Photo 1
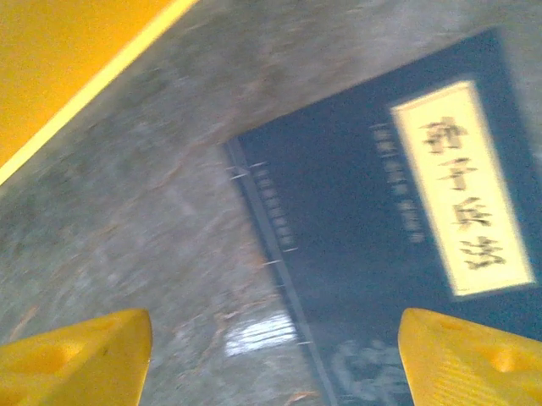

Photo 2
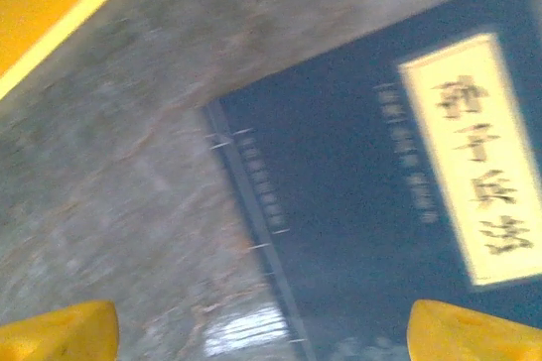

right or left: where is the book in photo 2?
Right.
